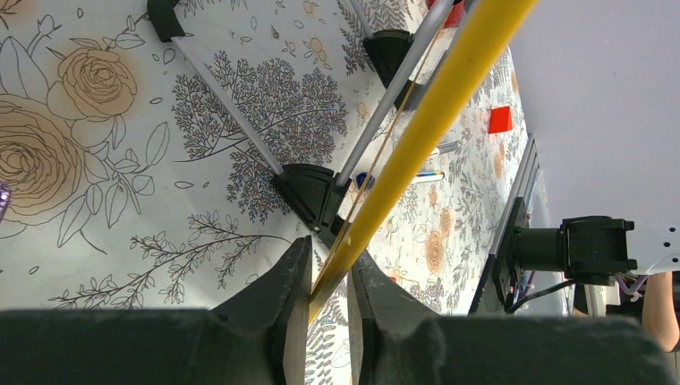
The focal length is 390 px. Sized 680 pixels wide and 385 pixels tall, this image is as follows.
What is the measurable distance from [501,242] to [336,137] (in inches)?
14.73

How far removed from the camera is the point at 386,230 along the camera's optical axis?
30.4 centimetres

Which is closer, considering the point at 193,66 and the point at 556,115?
the point at 193,66

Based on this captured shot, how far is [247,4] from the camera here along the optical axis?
0.208m

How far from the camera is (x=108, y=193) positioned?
14.4 centimetres

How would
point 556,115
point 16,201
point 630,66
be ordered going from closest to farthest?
point 16,201, point 630,66, point 556,115

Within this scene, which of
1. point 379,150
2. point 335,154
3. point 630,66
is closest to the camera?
point 335,154

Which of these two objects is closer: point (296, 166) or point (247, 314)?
point (247, 314)

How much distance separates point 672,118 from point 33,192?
0.874 m

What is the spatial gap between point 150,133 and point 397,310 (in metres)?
0.131

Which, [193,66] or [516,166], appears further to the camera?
[516,166]

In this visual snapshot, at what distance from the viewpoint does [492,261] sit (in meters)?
0.508

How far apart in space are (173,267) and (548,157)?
2.698 feet

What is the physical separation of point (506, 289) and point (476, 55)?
551mm

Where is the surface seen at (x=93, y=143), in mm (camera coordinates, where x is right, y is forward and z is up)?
(-92, 141, 18)

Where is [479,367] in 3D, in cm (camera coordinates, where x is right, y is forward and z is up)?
(1.1, 3.1, -1.4)

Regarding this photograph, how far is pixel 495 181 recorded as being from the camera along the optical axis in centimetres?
55.7

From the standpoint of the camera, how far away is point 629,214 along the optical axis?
79.4cm

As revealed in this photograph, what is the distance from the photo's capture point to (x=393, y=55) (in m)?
0.295

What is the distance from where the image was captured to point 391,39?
288mm

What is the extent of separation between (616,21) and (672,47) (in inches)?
3.64

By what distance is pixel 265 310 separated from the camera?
3.08 inches

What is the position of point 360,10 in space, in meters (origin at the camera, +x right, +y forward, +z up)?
(0.015, 0.297, 0.139)
